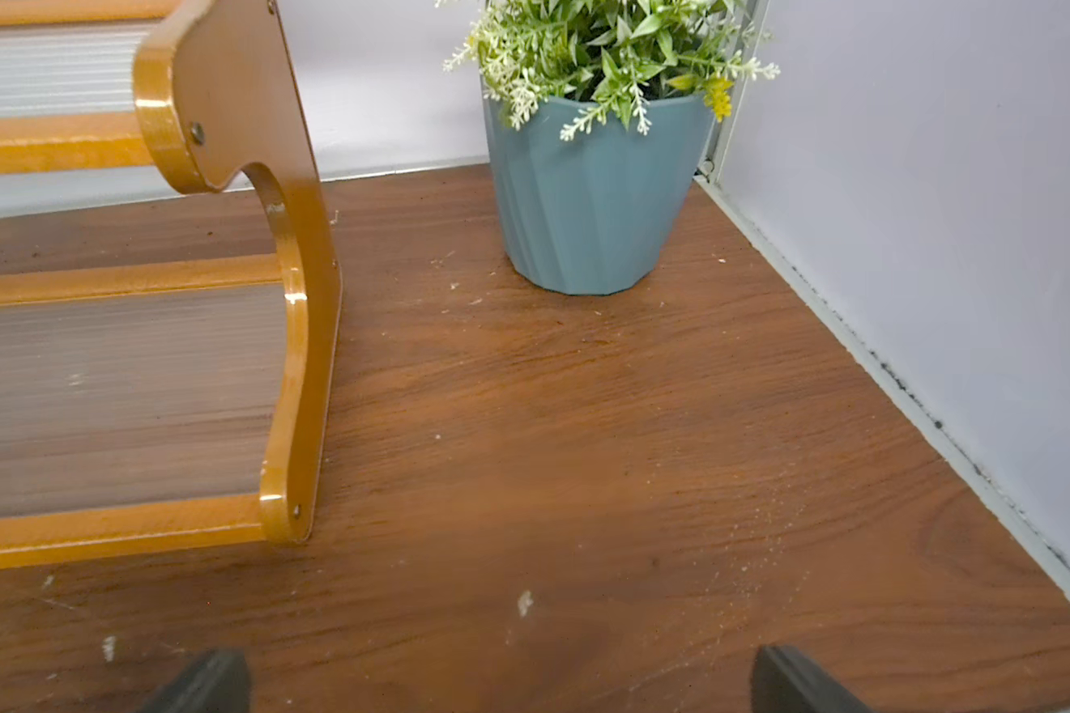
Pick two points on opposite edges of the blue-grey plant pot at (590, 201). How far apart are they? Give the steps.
True size ≈ 11.3 cm
Opposite edges: (494, 189), (687, 194)
Apparent size = √((687 − 494)² + (194 − 189)²) = 193 px
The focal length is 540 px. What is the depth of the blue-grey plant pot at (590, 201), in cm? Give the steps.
Distance = focal length × true size ÷ apparent size = 540 × 11.3 ÷ 193 = 31.6 cm
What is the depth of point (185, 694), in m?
0.080
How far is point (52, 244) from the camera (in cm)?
42.1
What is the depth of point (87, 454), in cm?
27.6
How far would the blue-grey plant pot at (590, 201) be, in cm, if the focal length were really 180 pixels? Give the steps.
Distance = focal length × true size ÷ apparent size = 180 × 11.3 ÷ 193 = 10.5 cm
